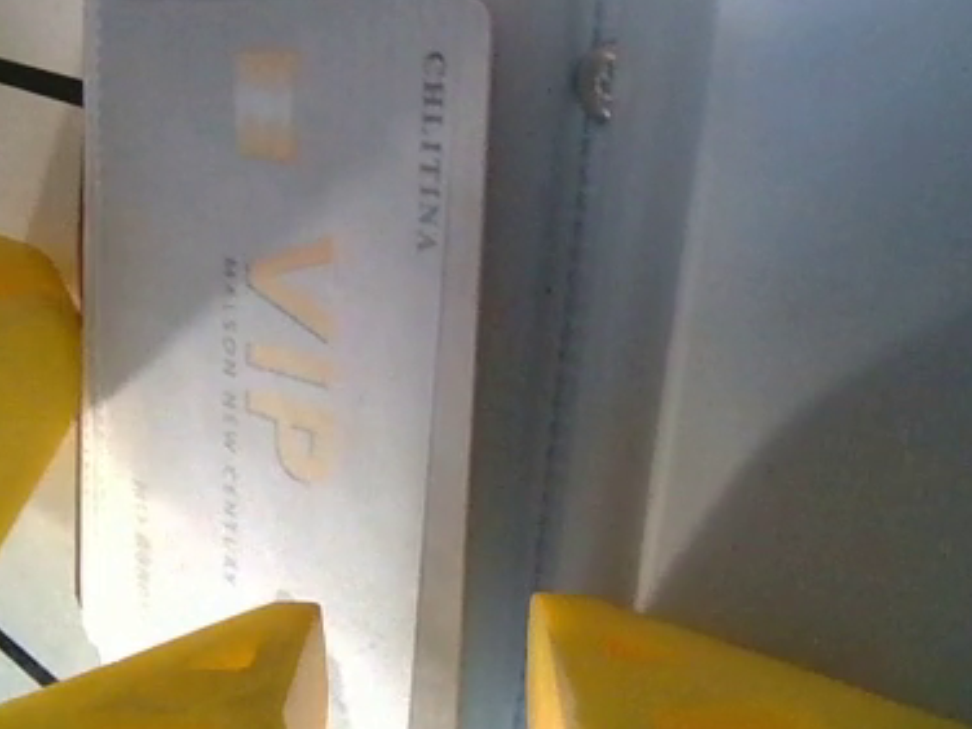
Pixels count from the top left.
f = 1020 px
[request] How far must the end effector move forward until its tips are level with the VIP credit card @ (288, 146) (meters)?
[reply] 0.029 m.
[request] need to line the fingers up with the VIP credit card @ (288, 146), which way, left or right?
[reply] Left.
